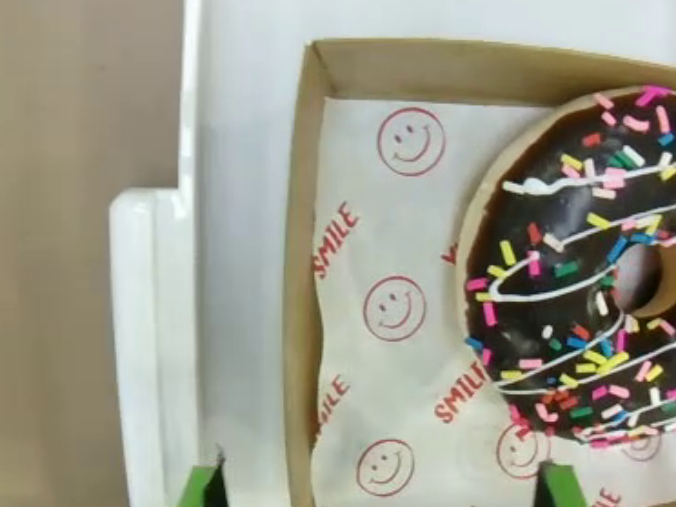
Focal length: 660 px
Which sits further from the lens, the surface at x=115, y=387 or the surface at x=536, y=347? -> the surface at x=115, y=387
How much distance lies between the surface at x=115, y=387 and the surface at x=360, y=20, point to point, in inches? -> 4.7 in
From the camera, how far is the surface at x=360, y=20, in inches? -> 6.2 in
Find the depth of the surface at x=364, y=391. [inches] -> 6.8 in
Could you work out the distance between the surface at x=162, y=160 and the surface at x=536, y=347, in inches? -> 4.1 in
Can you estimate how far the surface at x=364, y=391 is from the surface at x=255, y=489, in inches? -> 1.7 in
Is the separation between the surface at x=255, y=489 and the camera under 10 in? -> yes
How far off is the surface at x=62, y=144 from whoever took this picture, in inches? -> 6.4 in
